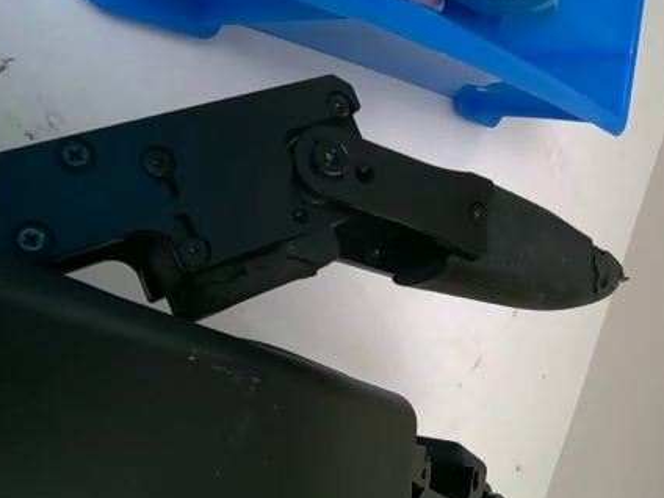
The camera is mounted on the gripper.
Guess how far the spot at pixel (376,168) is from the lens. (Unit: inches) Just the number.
3

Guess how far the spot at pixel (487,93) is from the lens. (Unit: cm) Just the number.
29

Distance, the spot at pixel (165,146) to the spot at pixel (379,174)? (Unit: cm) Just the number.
3

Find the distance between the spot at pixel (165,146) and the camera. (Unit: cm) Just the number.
8

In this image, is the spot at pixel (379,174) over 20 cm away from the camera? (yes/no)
no

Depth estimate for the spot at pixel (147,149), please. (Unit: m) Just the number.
0.07

